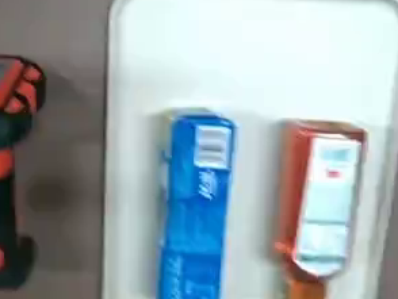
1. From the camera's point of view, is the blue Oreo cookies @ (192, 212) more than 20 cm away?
yes
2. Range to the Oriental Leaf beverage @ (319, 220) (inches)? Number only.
17.6
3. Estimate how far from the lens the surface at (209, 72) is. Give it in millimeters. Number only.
476
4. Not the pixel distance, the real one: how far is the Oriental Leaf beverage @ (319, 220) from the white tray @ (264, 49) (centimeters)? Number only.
15.7
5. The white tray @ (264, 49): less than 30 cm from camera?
no
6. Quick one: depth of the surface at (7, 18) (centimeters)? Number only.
45.2
